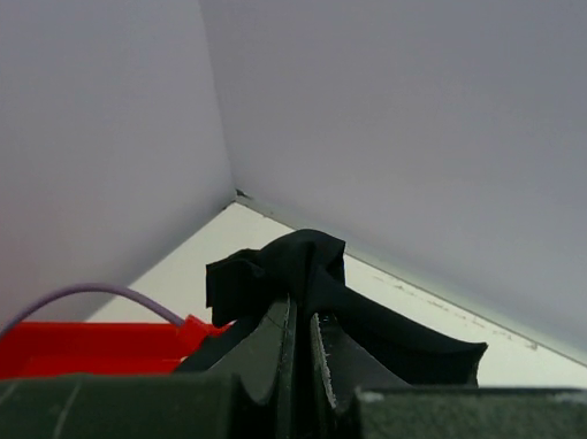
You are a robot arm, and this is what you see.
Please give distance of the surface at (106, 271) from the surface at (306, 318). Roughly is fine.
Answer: 0.83 metres
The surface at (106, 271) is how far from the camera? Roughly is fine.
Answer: 0.86 metres
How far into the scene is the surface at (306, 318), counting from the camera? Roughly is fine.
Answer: 0.11 metres
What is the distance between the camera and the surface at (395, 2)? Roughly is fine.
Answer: 0.59 metres
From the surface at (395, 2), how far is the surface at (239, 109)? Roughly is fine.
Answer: 0.40 metres
